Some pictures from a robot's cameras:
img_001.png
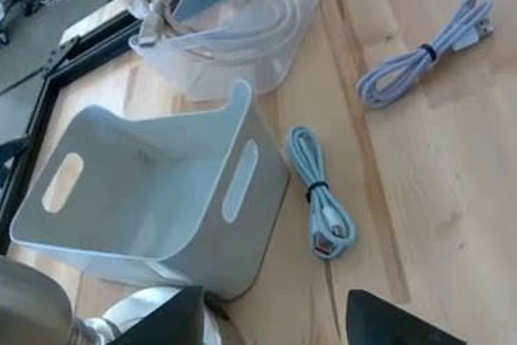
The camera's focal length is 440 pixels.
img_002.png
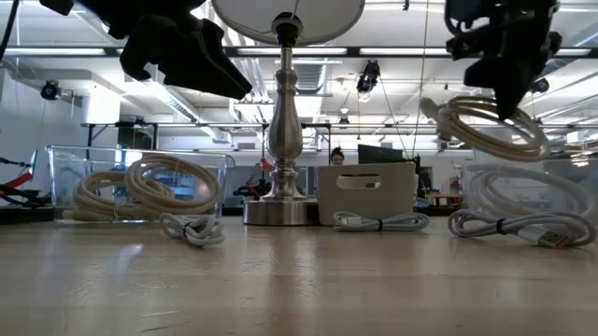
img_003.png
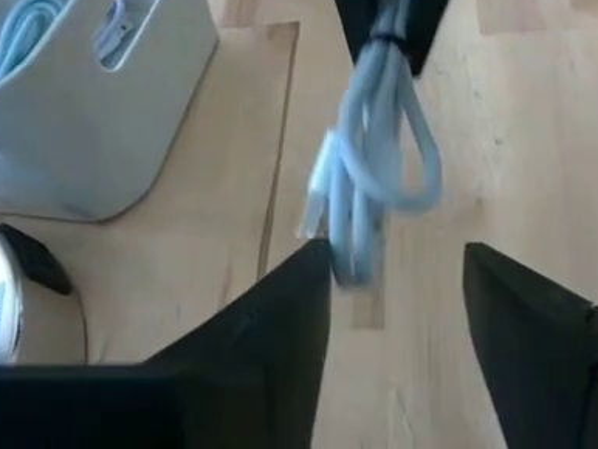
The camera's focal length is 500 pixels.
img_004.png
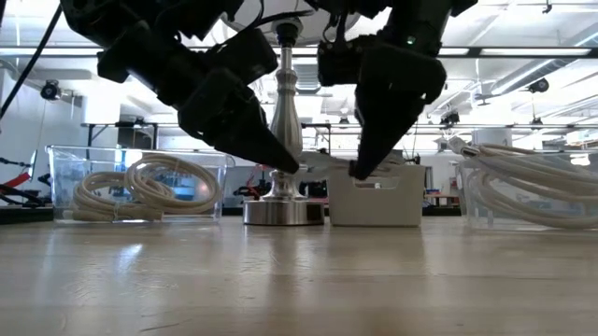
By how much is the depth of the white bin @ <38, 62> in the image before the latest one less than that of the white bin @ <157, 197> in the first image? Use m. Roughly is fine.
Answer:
0.26 m
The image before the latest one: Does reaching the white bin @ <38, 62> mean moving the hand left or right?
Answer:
left
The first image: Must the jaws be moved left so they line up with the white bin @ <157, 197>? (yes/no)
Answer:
yes
